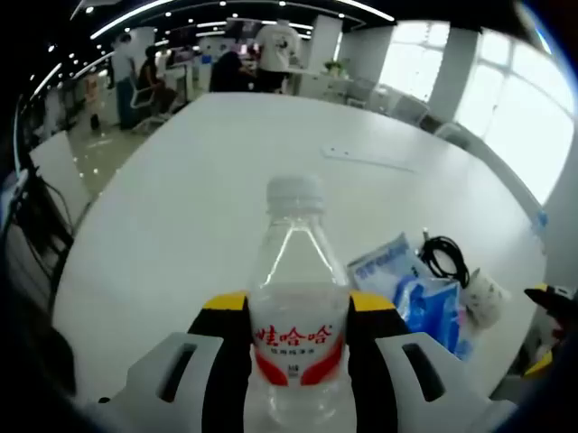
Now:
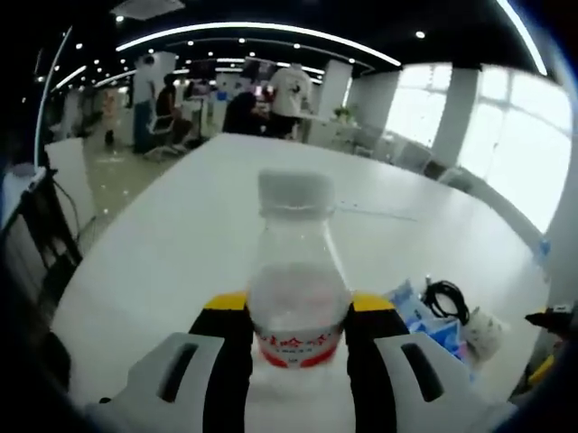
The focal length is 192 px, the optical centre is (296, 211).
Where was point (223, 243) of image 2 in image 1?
[208, 202]
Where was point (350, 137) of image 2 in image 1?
[343, 90]
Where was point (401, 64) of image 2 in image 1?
[395, 19]
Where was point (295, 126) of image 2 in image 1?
[285, 81]
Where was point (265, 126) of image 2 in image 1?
[252, 83]
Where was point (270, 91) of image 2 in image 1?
[256, 49]
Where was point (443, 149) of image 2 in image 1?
[440, 104]
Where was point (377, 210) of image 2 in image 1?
[371, 160]
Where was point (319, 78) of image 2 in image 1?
[307, 33]
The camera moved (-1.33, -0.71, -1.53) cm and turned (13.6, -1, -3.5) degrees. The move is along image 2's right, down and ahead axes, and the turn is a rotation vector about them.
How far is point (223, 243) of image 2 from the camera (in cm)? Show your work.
Same point in image 1: (208, 202)
Lens distortion: too large to triangulate
Depth by eye ~ 27.1 cm
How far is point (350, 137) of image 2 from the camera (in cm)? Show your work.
Same point in image 1: (343, 90)
Lens distortion: too large to triangulate
Depth by eye ~ 291.2 cm
